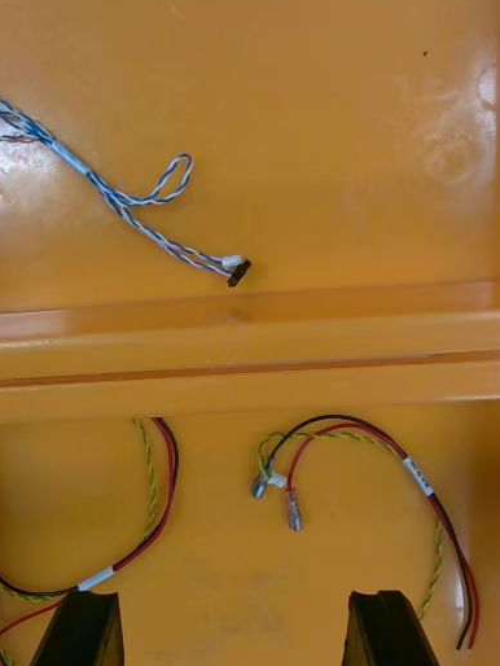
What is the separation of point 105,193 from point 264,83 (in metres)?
0.085

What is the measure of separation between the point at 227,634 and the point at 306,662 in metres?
0.048

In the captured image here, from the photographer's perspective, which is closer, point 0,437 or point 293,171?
point 293,171

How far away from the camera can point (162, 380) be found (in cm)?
18.7

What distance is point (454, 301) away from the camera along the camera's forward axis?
20.5 cm

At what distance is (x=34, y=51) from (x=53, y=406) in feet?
0.516

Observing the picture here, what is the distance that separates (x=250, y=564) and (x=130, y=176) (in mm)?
205

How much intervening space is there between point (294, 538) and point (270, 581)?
2.9cm

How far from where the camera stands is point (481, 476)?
258 mm

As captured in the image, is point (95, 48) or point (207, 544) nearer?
point (95, 48)

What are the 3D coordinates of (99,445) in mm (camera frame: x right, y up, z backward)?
(-77, -57, -257)

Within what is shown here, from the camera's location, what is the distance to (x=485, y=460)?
25.7cm

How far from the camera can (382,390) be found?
7.35 inches

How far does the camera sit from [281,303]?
0.227m

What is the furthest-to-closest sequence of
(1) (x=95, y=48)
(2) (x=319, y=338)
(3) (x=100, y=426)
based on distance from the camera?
1. (3) (x=100, y=426)
2. (1) (x=95, y=48)
3. (2) (x=319, y=338)

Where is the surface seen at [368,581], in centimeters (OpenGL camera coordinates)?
(6.4, -13.3, -26.8)

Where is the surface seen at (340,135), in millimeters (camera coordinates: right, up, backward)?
(40, 88, -232)

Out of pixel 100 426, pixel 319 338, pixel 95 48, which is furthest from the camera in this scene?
pixel 100 426

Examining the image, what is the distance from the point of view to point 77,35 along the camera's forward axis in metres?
0.225

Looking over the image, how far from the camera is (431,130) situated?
23.2cm

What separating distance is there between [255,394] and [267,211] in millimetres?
93

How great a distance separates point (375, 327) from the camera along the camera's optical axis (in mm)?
184
